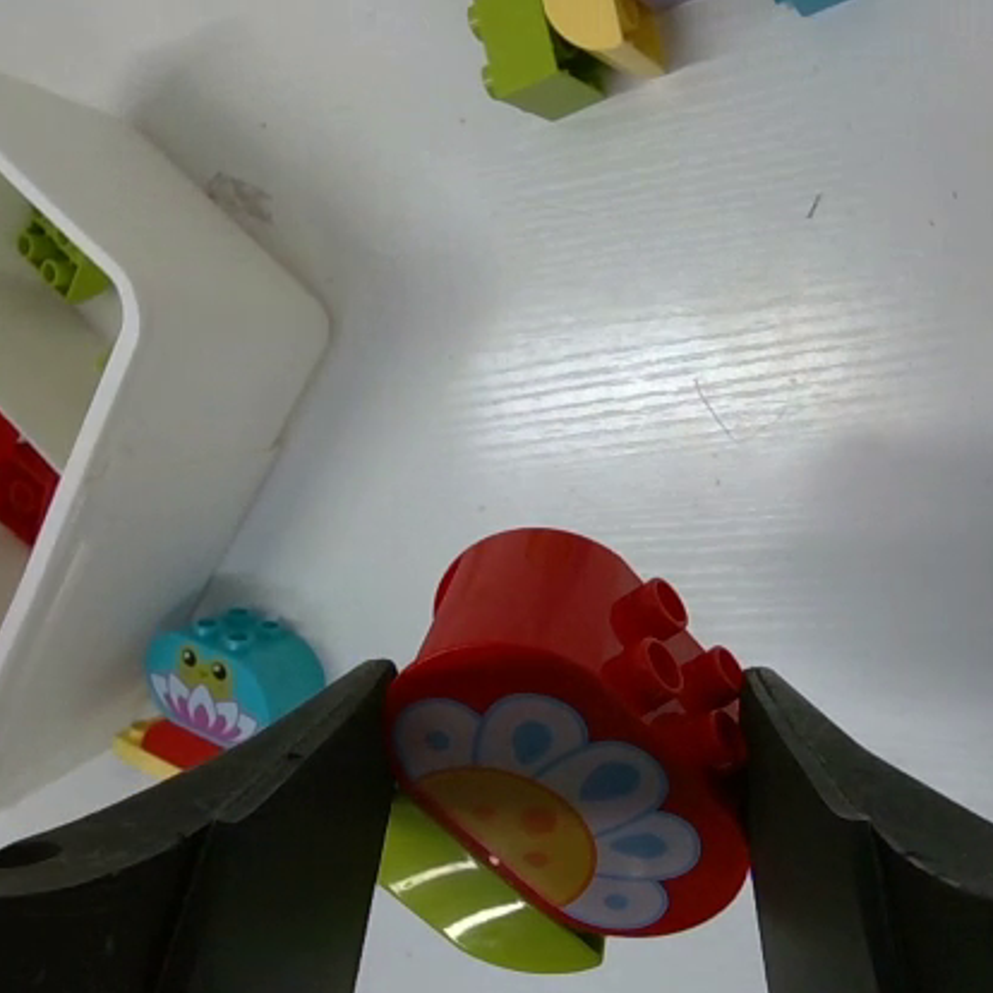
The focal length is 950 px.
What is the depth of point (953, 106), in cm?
23.4
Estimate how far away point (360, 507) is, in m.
0.339
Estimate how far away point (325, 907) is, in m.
0.109
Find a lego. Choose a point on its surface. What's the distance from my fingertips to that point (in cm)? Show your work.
Where the fingertips would meet: at (566, 687), depth ≈ 14.9 cm
Lego: at (564, 730), depth ≈ 12.7 cm
Ahead = object depth - fingertip depth = 12.7 - 14.9 = -2.2 cm
Right of the fingertips ≈ 0.1 cm
Down from the fingertips ≈ 0.3 cm
Distance = √(ahead² + right² + down²) = √((-2.2)² + 0.1² + 0.3²) = 2.2 cm
